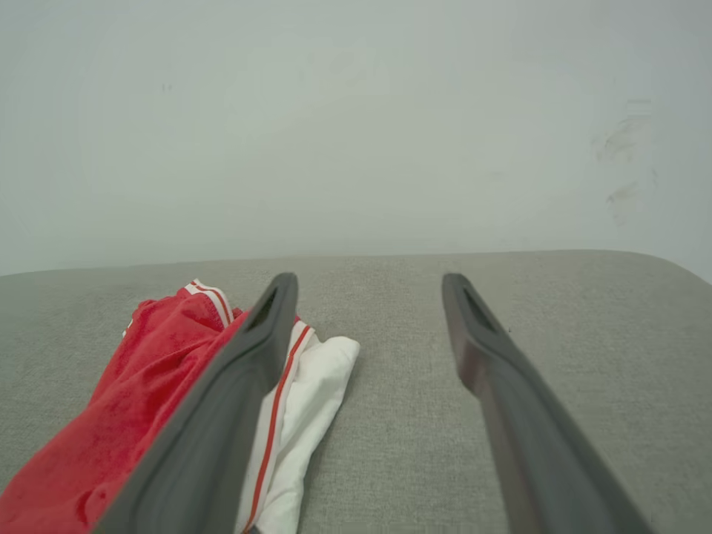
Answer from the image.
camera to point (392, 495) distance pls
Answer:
8.1 inches
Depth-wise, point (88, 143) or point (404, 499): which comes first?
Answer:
Point (404, 499)
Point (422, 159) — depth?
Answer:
23.7 inches
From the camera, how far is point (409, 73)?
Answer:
21.6 inches
